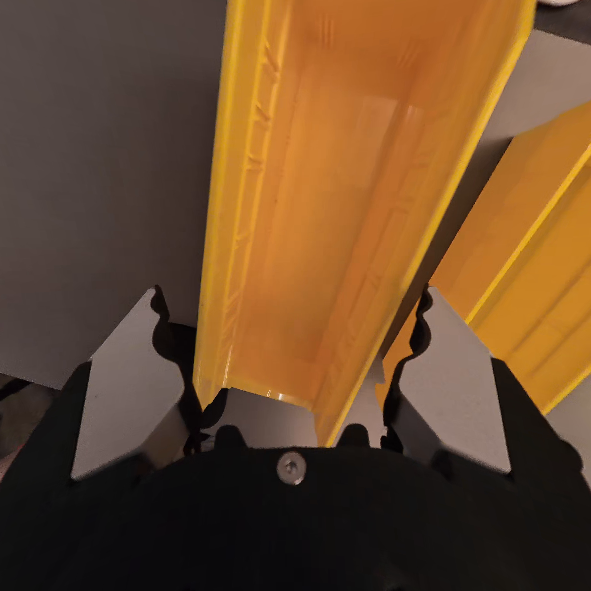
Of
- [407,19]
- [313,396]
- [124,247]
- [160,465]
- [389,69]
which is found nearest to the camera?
[160,465]

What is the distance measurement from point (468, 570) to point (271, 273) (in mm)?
223

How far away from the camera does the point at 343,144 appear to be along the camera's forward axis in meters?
0.19

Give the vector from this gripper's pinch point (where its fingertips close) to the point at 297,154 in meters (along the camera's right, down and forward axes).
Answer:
(0.003, -0.100, 0.046)

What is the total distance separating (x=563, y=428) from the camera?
335 mm

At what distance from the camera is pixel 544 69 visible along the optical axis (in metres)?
0.20

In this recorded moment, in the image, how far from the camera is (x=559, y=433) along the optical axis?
33.8cm

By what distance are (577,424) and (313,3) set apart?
53.0cm

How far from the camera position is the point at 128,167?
0.27 m

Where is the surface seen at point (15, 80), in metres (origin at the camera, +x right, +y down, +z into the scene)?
(-0.276, -0.212, 0.244)

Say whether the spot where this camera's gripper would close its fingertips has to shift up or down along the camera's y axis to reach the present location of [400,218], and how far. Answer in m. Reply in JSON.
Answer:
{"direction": "up", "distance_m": 0.032}

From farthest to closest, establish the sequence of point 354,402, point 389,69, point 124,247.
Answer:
1. point 354,402
2. point 124,247
3. point 389,69

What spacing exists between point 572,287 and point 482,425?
0.24 meters

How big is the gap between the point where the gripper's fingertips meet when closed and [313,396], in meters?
0.13

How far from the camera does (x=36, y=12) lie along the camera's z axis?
0.22 metres

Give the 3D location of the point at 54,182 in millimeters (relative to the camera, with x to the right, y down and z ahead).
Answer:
(-273, -128, 280)

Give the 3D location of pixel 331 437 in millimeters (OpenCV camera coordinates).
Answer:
(25, 102, 177)

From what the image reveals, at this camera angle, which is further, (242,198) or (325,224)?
(325,224)

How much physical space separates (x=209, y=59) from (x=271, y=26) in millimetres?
145

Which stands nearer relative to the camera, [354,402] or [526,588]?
[526,588]

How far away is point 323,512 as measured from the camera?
4.4 cm

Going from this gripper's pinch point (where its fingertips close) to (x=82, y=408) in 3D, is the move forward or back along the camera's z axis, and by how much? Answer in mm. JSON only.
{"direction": "back", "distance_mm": 88}

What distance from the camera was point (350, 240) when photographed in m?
0.22

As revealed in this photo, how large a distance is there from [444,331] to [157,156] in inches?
11.97

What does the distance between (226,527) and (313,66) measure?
243 millimetres

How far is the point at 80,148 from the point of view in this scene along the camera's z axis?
0.26 meters
